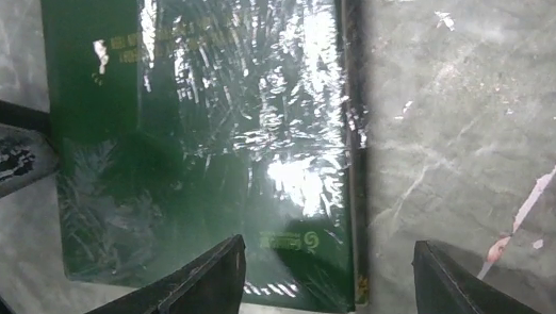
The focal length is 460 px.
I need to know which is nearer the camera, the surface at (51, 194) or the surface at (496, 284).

surface at (496, 284)

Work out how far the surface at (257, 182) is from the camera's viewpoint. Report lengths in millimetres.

168

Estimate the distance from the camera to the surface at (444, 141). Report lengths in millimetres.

142

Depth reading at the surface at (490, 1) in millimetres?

134

